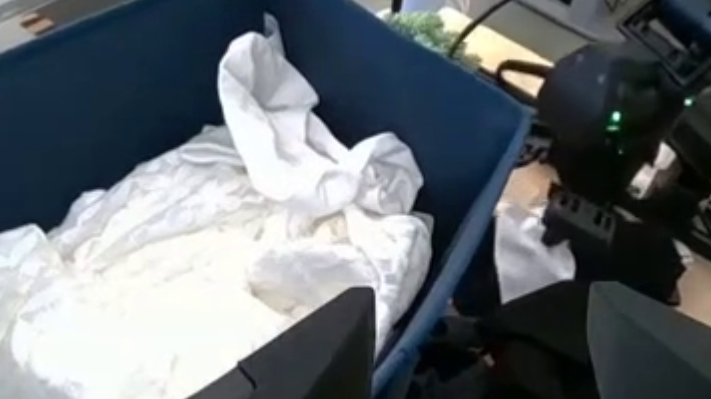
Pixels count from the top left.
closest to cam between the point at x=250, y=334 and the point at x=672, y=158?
the point at x=250, y=334
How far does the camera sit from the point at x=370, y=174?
roughly 18.4 inches
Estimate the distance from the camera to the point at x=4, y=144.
roughly 16.5 inches
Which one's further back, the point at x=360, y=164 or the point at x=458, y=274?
the point at x=360, y=164
